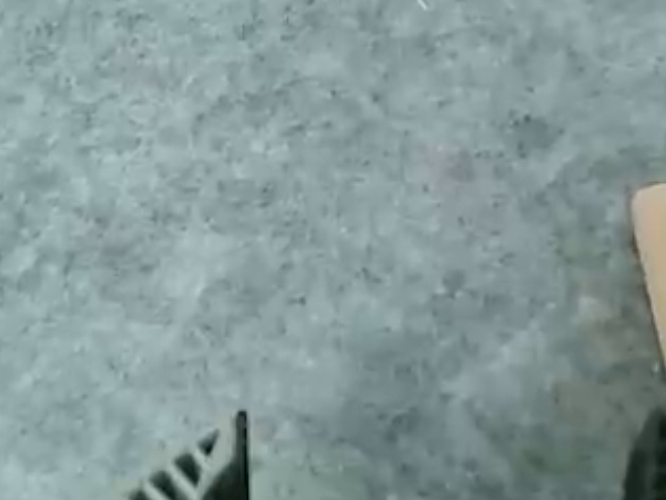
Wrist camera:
[request] What's the camera's distance to the surface at (x=232, y=300)?
[reply] 19.2 cm
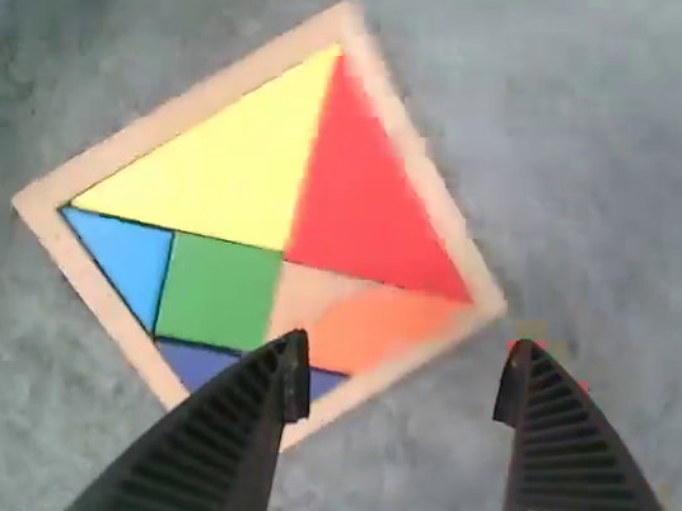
[request] What's the camera's distance to the surface at (x=238, y=48)?
[reply] 18.0 cm
